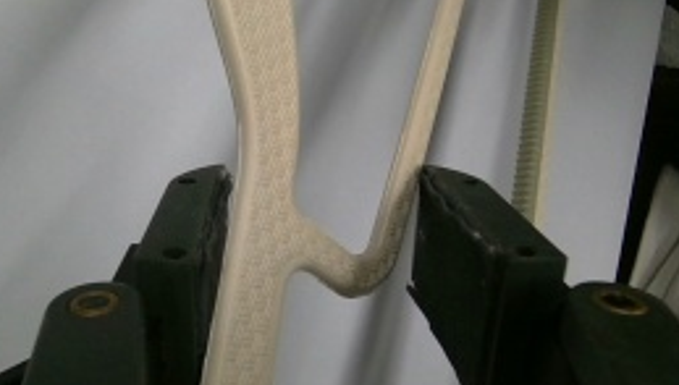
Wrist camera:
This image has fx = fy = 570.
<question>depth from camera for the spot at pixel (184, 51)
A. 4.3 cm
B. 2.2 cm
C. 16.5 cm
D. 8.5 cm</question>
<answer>C.</answer>
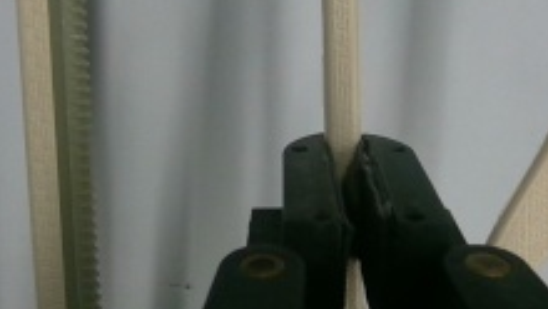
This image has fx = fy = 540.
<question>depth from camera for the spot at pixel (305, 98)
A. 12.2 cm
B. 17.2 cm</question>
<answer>B.</answer>
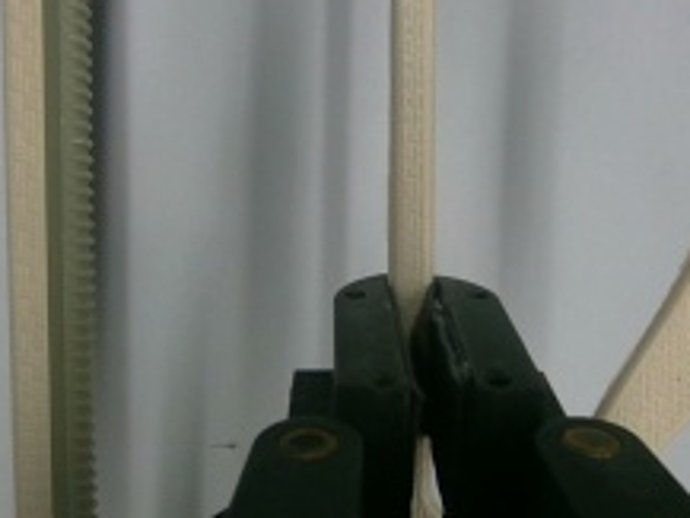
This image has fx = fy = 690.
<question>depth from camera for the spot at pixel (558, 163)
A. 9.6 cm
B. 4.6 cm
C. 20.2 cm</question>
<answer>C.</answer>
